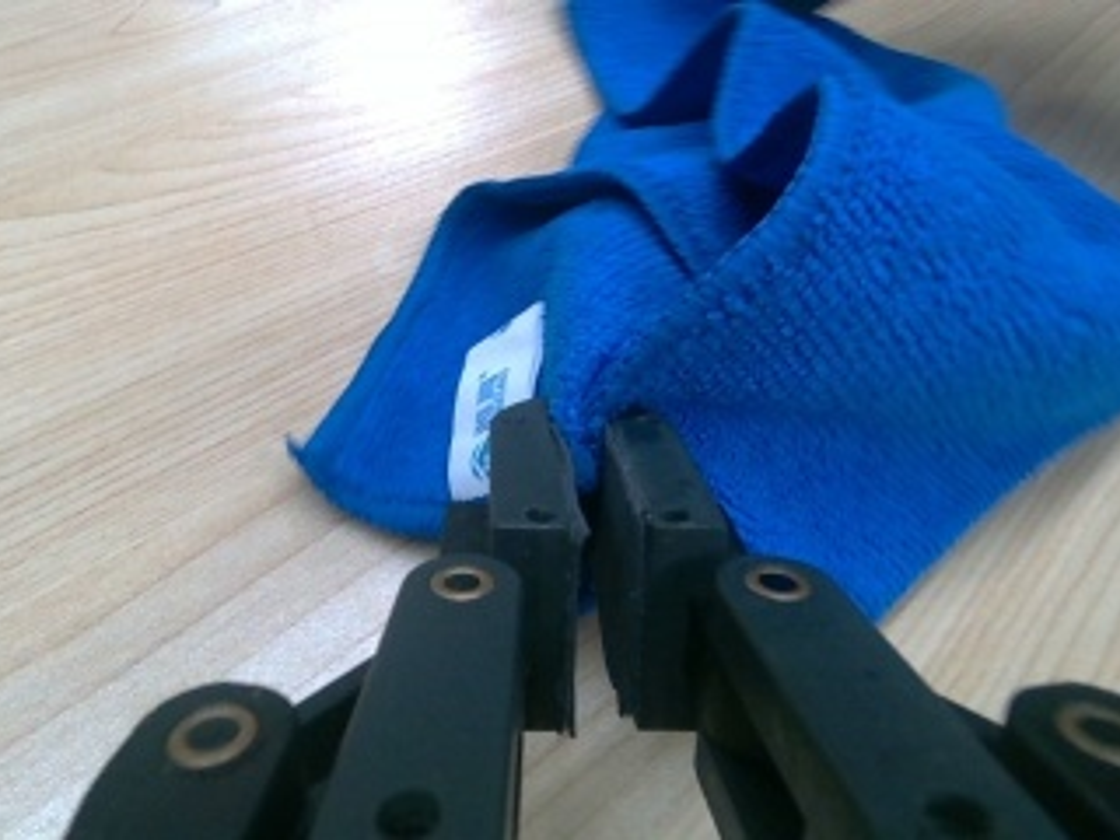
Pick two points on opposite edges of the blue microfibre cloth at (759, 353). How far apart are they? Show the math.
True span ≈ 12.0 cm
Edges: (483, 186), (995, 495)
Span in pixels = sqrt((995 - 483)^2 + (495 - 186)^2) = 598 px
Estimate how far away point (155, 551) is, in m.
0.135
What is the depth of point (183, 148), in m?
0.188
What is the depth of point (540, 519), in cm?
8.1
